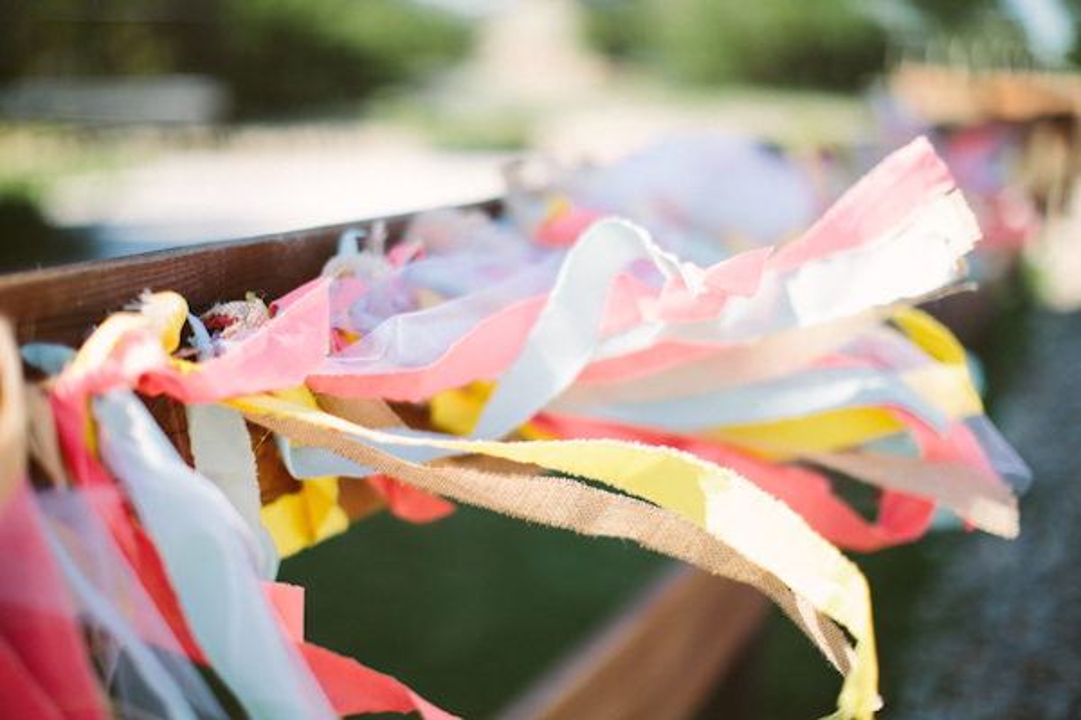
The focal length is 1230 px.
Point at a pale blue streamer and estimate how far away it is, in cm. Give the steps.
Position in the image: (773, 400)
Opposite edges: (554, 407), (935, 407)
Size in pixels = 935 - 554 = 381 px
Real size ≈ 20.2 cm
Distance from the camera = focal length × real size / size in pixels = 1230 × 20.2 / 381 = 65.2 cm
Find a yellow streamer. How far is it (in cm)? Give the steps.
Position in the image: (305, 503)
Opposite edges: (301, 549), (305, 387)
Size in pixels = √((305 - 301)² + (549 - 387)²) = 162 px
Real size ≈ 7.9 cm
Distance from the camera = focal length × real size / size in pixels = 1230 × 7.9 / 162 = 60.0 cm
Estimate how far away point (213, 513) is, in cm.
49.0
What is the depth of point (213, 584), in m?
0.493
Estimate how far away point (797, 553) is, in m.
0.511
